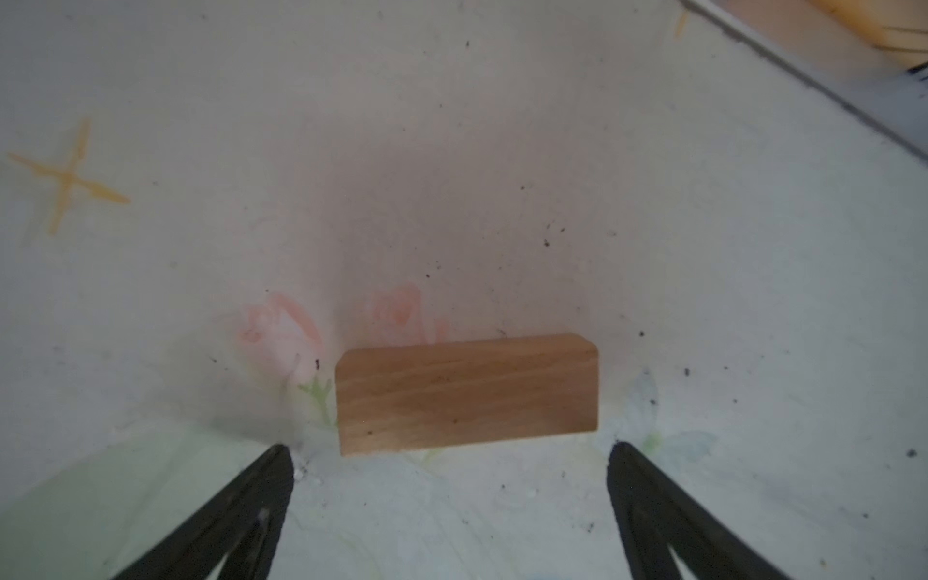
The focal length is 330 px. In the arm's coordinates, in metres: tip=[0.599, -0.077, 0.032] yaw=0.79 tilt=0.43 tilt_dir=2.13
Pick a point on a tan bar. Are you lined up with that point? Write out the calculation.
Tan bar: at (467, 394)
Where the gripper would land: (445, 441)
Offset right in the picture ≈ 0.005 m
Offset up in the picture ≈ 0.020 m
Picture right, in the arm's axes = (cos(yaw), sin(yaw)) = (cos(0.79), sin(0.79)) = (0.704, 0.710)
Picture up, in the arm's axes = (-sin(yaw), cos(yaw)) = (-0.710, 0.704)
Move = offset right × picture right + offset up × picture up = 0.005 × (0.704, 0.710) + 0.020 × (-0.710, 0.704) = (-0.011, 0.018) m
New position = tip + move = (0.599, -0.077) + (-0.011, 0.018) = (0.588, -0.059) m
Distance to move = √((-0.011)² + 0.018²) = 0.021 m
Lined up (within 0.02 m)? 0.021 ≥ 0.02, so no
